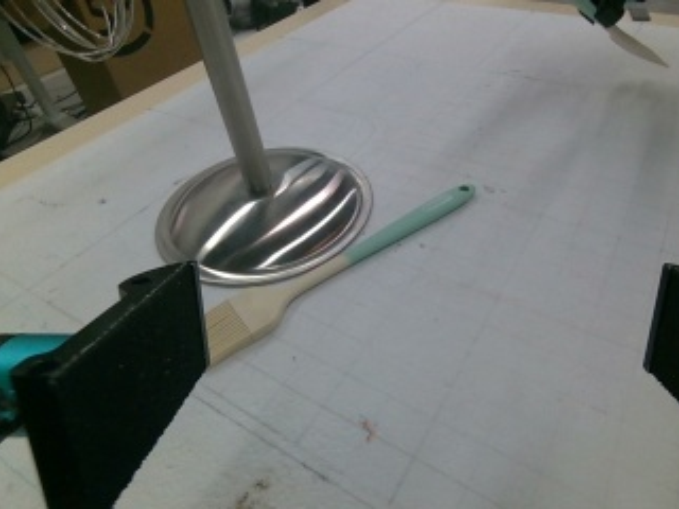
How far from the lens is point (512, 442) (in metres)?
0.19

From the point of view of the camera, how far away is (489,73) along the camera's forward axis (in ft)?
1.46

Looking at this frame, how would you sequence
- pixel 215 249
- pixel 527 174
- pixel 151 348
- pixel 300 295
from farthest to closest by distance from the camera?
1. pixel 527 174
2. pixel 215 249
3. pixel 300 295
4. pixel 151 348

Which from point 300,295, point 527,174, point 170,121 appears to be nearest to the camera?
point 300,295

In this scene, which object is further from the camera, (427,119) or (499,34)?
(499,34)

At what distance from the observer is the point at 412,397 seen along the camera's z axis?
0.691ft

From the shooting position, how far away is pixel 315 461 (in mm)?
196

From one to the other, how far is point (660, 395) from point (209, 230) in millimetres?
265

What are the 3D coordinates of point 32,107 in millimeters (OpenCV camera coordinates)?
(-1236, -599, 1972)

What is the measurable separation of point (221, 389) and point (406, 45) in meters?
0.44

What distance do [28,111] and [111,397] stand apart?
2312mm

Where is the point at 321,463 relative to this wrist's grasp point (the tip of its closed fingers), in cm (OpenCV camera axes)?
(-2.7, 8.1, 8.3)

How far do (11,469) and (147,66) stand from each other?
1.67 m

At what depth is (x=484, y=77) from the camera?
1.448ft

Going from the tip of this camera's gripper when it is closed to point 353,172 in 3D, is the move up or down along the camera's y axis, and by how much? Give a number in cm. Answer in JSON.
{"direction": "up", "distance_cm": 6.8}

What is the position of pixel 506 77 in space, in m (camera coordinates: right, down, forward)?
(0.163, -0.173, 0.436)

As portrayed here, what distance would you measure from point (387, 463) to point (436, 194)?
18.7cm

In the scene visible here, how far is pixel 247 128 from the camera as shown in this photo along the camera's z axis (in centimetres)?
27.9

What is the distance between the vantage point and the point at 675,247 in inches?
10.00

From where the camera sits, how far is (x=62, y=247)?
1.060ft

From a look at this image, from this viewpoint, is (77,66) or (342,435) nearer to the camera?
(342,435)

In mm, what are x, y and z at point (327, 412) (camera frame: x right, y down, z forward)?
(-5, 72, 211)

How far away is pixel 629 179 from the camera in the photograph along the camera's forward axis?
303mm

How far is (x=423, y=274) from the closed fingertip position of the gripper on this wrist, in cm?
15.5

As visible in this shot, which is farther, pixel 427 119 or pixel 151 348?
pixel 427 119

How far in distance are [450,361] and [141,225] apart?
0.756 feet

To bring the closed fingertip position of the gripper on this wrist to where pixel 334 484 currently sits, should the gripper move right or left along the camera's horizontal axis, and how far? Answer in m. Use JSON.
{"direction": "left", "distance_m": 0.022}
